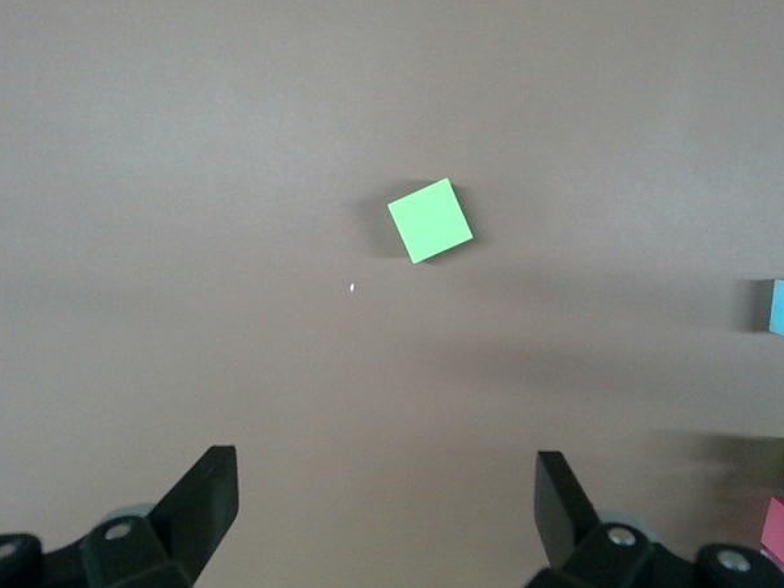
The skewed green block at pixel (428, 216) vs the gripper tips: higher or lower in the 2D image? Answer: higher
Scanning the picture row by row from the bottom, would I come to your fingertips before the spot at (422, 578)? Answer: no
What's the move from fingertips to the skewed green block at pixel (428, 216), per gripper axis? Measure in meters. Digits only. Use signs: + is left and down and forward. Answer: -0.019, -0.098, 0.319
